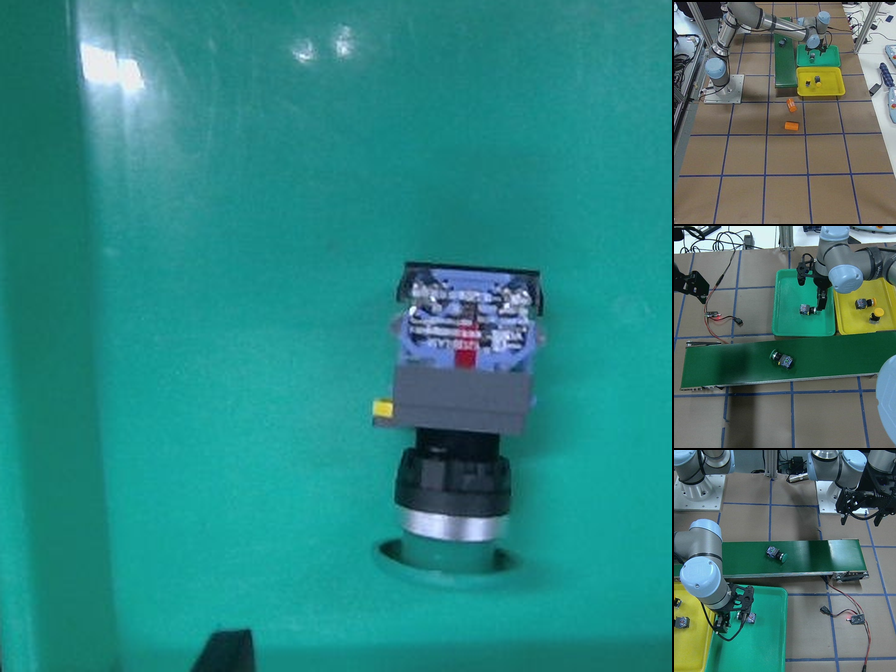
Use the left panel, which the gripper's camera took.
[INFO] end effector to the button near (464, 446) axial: 3 cm
